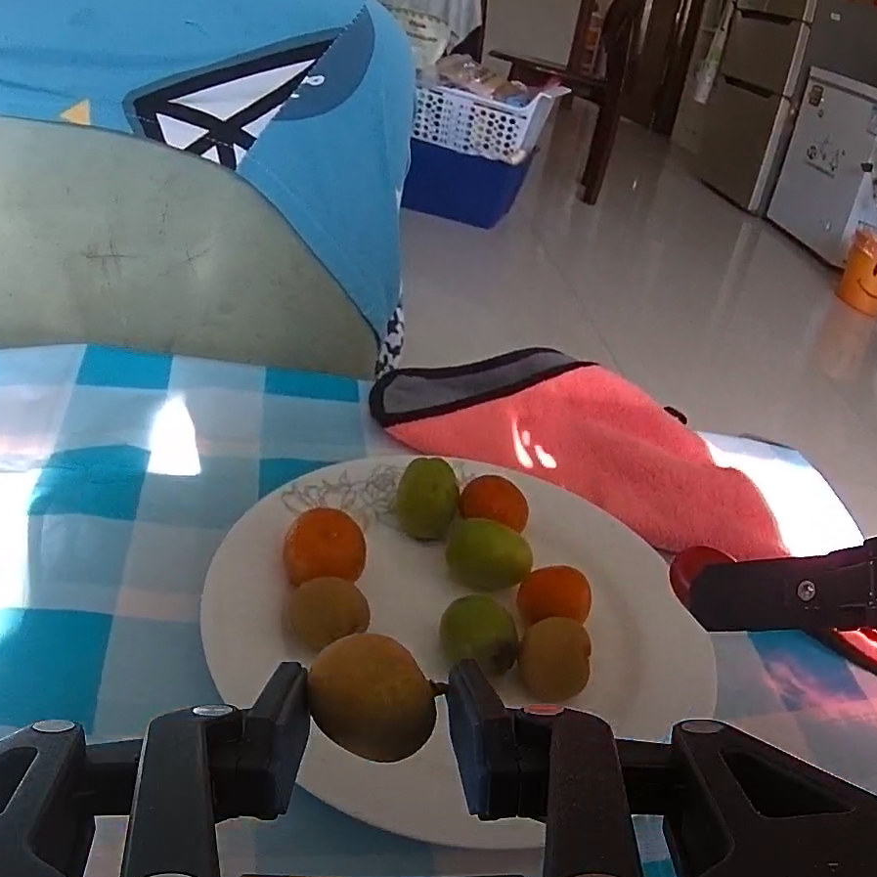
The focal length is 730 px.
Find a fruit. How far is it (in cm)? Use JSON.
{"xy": [370, 694], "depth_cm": 13.4}
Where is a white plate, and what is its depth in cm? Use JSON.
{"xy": [652, 668], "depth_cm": 27.2}
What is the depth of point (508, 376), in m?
0.415
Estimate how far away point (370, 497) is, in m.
0.333
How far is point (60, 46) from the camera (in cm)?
30.1
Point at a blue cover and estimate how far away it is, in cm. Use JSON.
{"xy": [283, 77], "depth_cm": 32.9}
